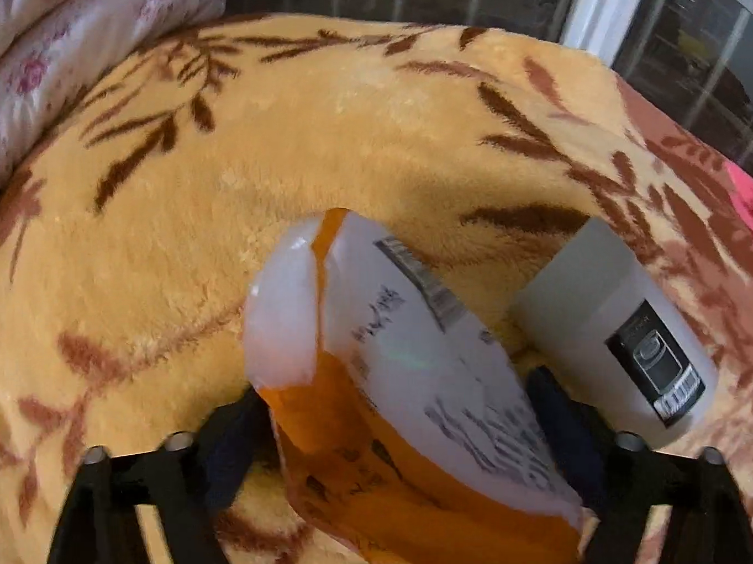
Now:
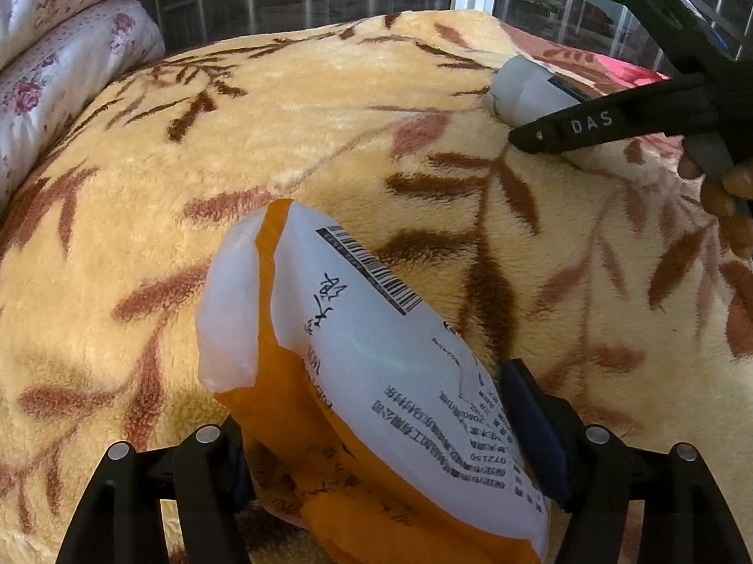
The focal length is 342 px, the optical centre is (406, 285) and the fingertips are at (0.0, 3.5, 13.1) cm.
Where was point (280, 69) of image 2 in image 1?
[272, 94]
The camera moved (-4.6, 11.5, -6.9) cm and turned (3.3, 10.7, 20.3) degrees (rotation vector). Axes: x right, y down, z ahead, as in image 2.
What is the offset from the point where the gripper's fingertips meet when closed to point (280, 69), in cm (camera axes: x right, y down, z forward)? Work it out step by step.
In image 1: (272, 94)
Lens distortion: large, but it mostly cancels out here
Corrected for the turn = (272, 94) rotated by (-3.3, -10.7, -20.3) degrees = (135, 173)
Shift in x = 135 - 280 = -145 px
Pixels from centre = 135 - 406 = -271 px
Depth = (focal length * move right - pixels from centre * move ahead) / shift = (342 * (-4.6) - (-271) * (-6.9)) / (-145) = (-1573.2 - 1869.9) / (-145) = -3443.1 / (-145) = 23.7 cm
Right of the camera: about -10.8 cm
Down from the camera: about -18.6 cm
Offset = (right, down, depth) - fingertips = (-10.8, -18.6, 23.7) - (0.0, 3.5, 13.1) = (-10.8, -22.1, 10.6) cm
Between the fingers? no
